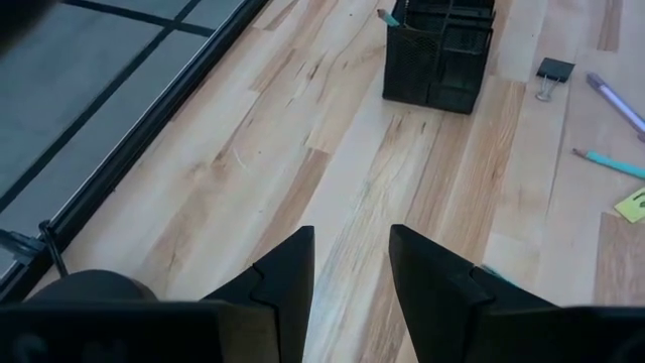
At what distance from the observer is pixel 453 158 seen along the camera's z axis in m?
0.351

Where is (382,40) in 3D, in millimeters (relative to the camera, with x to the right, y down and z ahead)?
(81, -202, 457)

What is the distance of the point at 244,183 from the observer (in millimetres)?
369

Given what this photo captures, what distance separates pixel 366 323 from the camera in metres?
0.283

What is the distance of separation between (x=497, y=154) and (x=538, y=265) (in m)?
0.120

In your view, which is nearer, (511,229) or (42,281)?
(511,229)

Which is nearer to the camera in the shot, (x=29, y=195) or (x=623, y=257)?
(x=623, y=257)

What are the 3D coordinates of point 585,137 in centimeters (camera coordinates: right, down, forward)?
(27.7, -5.0, 34.3)

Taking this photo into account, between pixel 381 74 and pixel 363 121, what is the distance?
8.1cm

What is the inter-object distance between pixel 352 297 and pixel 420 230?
0.092m

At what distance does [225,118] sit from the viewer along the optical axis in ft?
1.378

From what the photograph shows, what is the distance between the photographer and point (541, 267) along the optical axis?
28.6 cm

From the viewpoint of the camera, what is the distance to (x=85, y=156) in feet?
5.167

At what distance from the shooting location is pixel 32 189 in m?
1.528

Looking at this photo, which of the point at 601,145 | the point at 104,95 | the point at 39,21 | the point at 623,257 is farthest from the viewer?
the point at 39,21

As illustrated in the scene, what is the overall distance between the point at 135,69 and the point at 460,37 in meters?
1.981

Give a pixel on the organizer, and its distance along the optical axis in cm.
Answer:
[439,50], 32.3 cm

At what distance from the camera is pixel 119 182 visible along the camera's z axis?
15.37 inches
